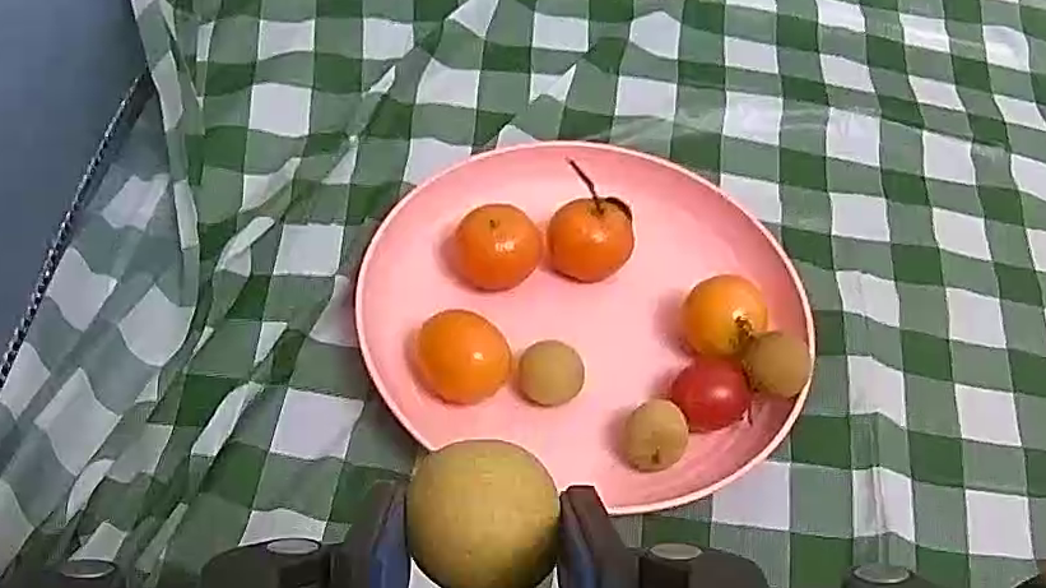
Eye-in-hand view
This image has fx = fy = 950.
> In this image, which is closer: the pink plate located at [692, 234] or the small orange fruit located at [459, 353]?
The small orange fruit is closer.
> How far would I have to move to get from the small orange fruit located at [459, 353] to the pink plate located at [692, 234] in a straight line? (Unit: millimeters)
I'd say 140 millimeters.
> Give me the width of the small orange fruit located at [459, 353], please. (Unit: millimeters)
Something like 39 millimeters.
